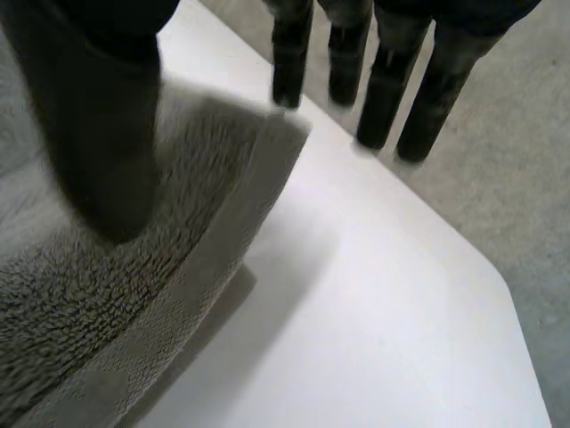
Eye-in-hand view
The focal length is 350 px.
closer to camera: pixel (306, 72) or pixel (460, 274)?
Looking at pixel (306, 72) and pixel (460, 274), what sits nearer the lens is pixel (460, 274).

Measure how far pixel (306, 72) and pixel (460, 274) are from each other.
The distance from pixel (306, 72) to pixel (460, 274) is 38.5 centimetres.

What distance separates pixel (471, 115) from the camera?
In this image, the depth of pixel (471, 115) is roughly 50.8 centimetres.

Depth reading at pixel (517, 55)?
Seen from the camera, pixel (517, 55) lies at a depth of 46.3 centimetres.

